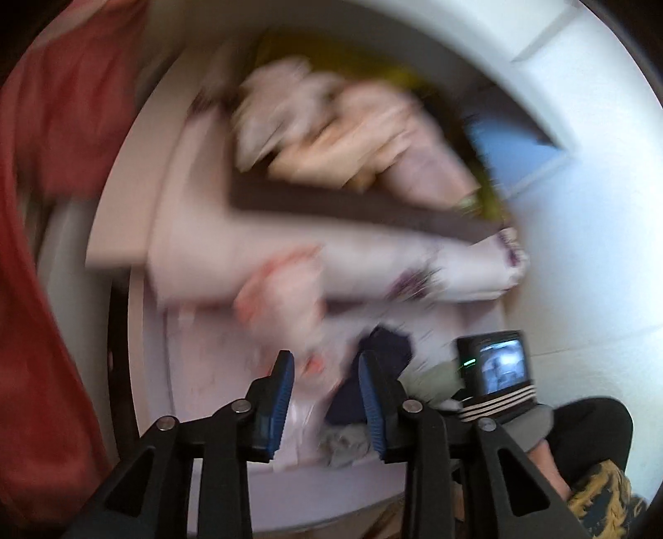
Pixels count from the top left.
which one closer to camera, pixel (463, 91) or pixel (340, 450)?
Pixel (340, 450).

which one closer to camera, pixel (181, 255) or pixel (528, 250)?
Pixel (181, 255).

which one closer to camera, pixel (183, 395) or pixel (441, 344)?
Pixel (183, 395).

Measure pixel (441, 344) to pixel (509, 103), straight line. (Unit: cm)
45.4 centimetres.

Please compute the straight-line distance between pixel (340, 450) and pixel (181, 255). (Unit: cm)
27.8 centimetres.

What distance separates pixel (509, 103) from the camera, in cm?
26.6 centimetres.

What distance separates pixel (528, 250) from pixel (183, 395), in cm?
56.7 centimetres.

